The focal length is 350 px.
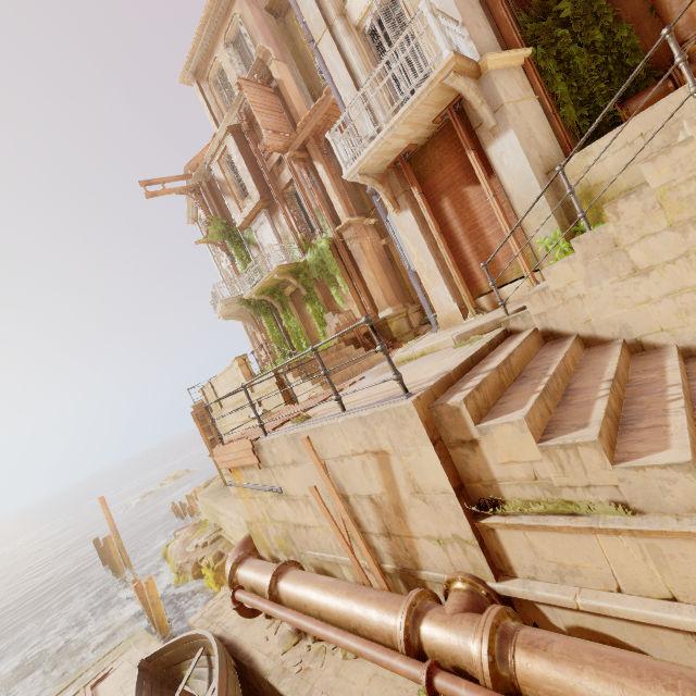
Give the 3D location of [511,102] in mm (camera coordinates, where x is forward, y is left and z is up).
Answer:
(6789, -3193, 4784)

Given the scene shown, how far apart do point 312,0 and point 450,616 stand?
13.1 m

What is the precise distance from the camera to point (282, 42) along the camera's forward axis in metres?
16.2

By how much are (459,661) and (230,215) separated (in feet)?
72.3

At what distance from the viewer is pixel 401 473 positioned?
3936 mm

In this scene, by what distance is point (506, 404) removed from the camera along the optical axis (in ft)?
11.8

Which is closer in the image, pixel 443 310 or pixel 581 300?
pixel 581 300

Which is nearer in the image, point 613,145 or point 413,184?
point 613,145

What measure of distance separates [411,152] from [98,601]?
3108 cm

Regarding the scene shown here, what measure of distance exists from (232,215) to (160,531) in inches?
1185

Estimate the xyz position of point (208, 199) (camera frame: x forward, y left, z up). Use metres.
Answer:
(21.16, 8.50, 9.02)

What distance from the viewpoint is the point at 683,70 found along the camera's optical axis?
12.7 ft

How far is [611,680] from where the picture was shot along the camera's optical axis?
2.40 metres

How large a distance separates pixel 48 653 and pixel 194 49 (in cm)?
3096

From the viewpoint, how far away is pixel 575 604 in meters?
3.01

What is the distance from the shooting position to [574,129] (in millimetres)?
7234

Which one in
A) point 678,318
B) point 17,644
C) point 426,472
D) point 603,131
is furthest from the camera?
point 17,644

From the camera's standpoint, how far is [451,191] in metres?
8.34

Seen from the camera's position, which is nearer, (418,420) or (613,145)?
(418,420)

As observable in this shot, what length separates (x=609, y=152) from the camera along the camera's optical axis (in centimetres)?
611

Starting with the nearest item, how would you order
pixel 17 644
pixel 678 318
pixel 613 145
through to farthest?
pixel 678 318 → pixel 613 145 → pixel 17 644

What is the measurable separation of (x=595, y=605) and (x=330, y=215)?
15.6m

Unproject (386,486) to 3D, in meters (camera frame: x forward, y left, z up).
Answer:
(4.16, -0.46, -1.66)
